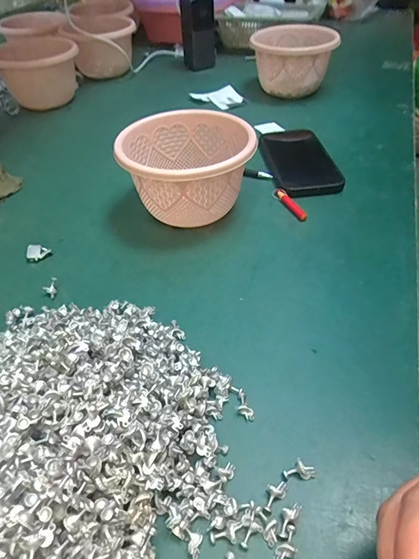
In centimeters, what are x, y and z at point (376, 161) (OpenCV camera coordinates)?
(22.5, -15.9, 53.6)

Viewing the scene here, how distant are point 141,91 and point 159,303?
52.2 cm

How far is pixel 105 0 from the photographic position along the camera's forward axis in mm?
861

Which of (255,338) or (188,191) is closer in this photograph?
(255,338)

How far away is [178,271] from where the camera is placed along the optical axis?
0.40 m

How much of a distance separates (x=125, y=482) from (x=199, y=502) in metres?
0.05

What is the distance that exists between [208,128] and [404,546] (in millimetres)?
426

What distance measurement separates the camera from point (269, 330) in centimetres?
34.3

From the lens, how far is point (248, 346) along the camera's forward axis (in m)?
0.33

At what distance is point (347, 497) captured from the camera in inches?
9.81

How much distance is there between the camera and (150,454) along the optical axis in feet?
0.76

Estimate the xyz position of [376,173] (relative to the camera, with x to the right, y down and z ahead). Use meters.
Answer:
(0.218, -0.138, 0.520)

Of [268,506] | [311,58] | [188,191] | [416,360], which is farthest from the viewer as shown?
[311,58]

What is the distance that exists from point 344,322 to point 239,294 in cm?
9.6

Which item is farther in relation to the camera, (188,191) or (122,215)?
(122,215)

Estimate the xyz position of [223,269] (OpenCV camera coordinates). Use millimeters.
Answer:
(14, -10, 399)

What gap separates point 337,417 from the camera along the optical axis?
28.7 centimetres

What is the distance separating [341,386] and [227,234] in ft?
0.66

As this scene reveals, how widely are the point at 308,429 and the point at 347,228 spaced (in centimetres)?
23.8

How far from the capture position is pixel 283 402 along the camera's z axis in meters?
0.29

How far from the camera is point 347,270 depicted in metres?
0.40

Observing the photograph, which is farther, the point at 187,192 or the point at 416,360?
the point at 187,192

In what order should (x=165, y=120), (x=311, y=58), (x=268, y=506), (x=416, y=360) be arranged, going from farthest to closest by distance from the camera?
(x=311, y=58), (x=165, y=120), (x=416, y=360), (x=268, y=506)
